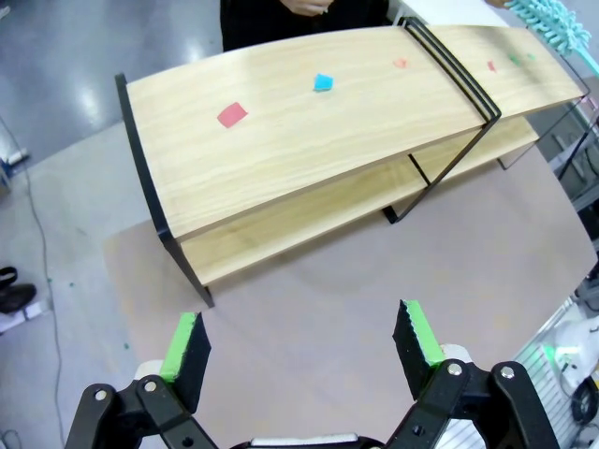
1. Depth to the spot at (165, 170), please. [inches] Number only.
11.5
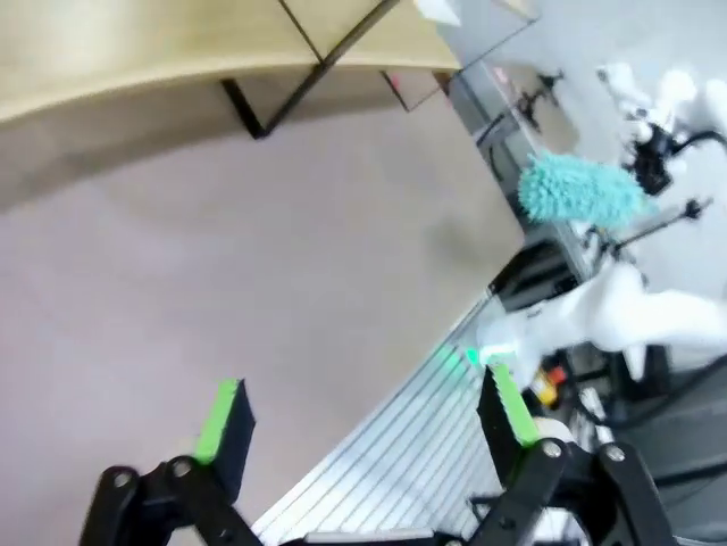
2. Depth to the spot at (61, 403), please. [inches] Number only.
11.7
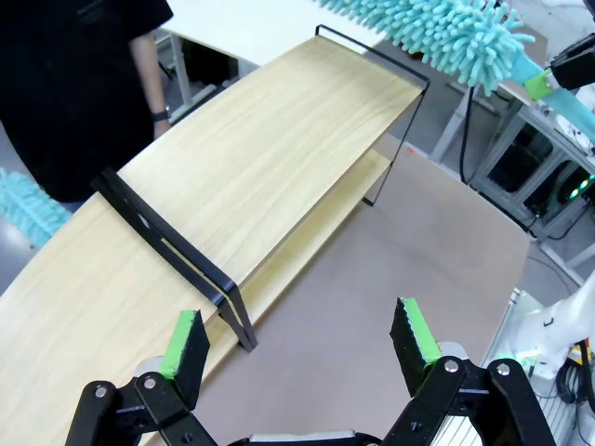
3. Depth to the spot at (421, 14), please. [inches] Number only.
11.4
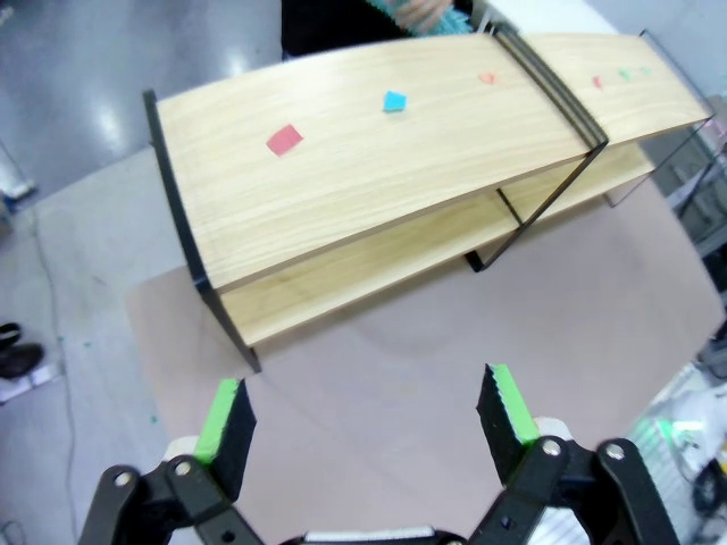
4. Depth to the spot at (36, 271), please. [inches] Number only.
53.0
